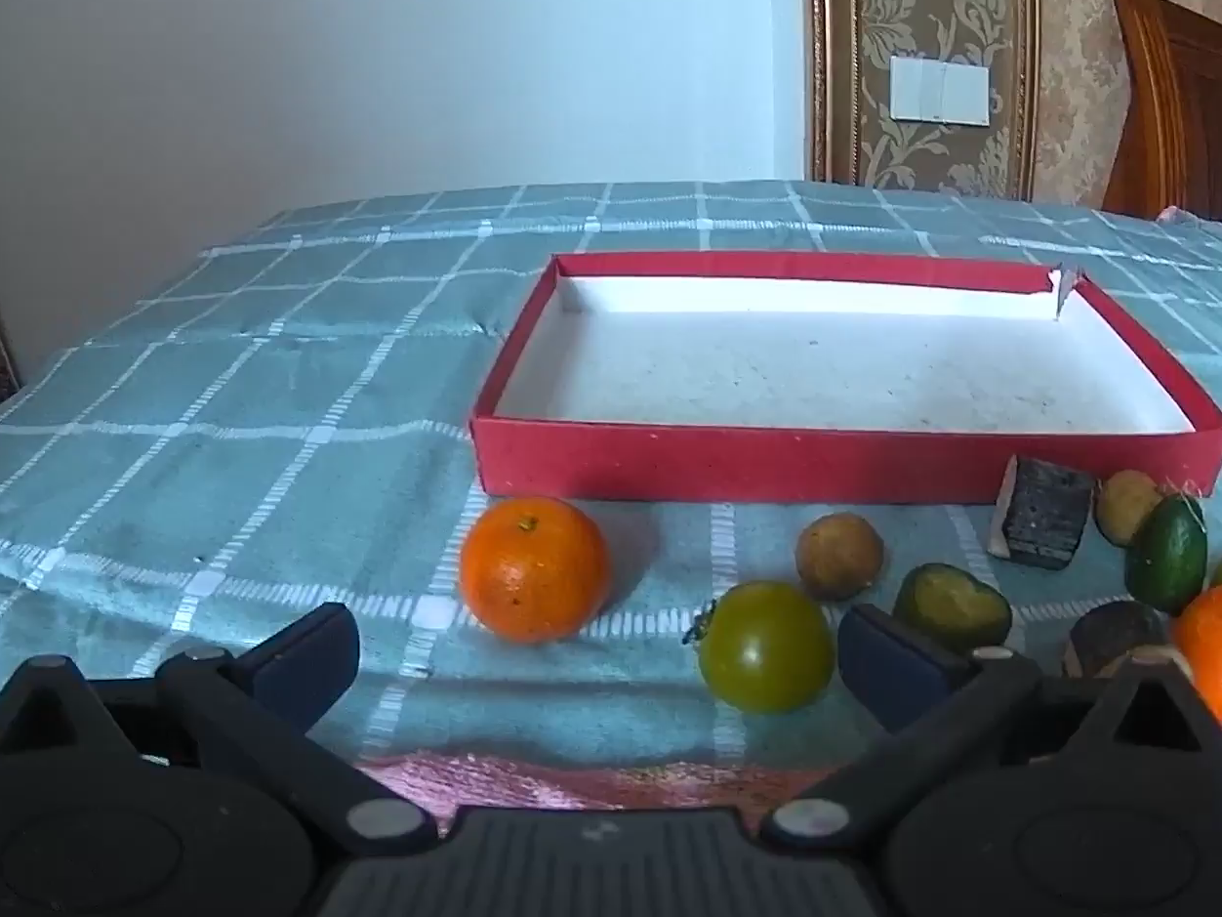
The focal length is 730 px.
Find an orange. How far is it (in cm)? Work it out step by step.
Position in the image: (534, 557)
Opposite edges: (460, 570), (609, 570)
Size in the image = 609 - 460 = 149 px
Actual size: about 4.2 cm
Distance from the camera = focal length * actual size / size in the image = 730 * 4.2 / 149 = 20.6 cm
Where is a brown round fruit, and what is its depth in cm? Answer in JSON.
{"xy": [838, 548], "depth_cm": 20.6}
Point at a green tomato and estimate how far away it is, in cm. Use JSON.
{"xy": [767, 653], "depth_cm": 16.6}
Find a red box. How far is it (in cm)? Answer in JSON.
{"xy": [675, 376], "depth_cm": 33.9}
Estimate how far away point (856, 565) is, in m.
0.20
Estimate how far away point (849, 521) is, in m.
0.21
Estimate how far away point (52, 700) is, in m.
0.07
